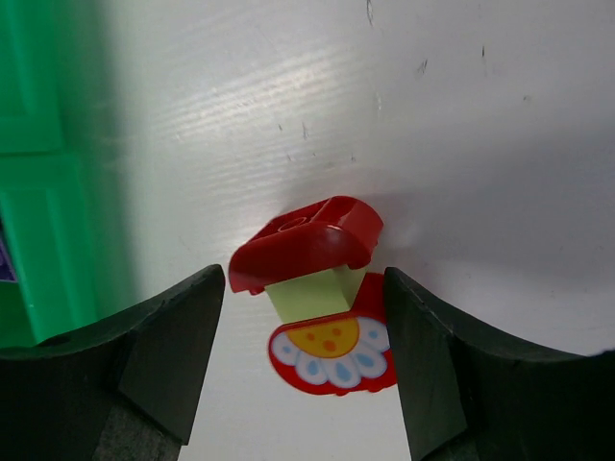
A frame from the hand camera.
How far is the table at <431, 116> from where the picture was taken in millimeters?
approximately 141 mm
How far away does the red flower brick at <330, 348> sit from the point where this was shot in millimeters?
approximately 153 mm
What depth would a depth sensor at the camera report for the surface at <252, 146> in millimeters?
approximately 168 mm
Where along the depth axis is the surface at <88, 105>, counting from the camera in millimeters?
approximately 186 mm
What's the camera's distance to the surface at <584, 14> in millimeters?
approximately 116 mm
